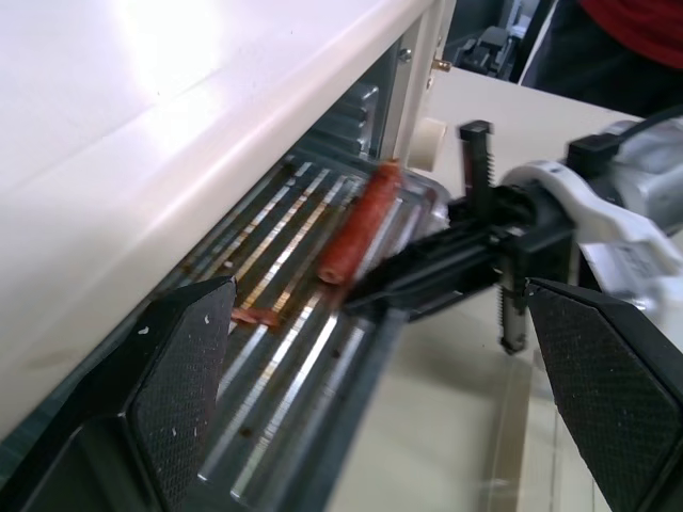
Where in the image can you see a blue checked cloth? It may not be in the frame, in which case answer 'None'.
None
Work out how far point [270, 294] is from the camera's viewpoint. In centimeters, please. No need to be exact. Reply in plain English.
Maybe 20 centimeters.
Do you have the sausage tray in sight?
Yes.
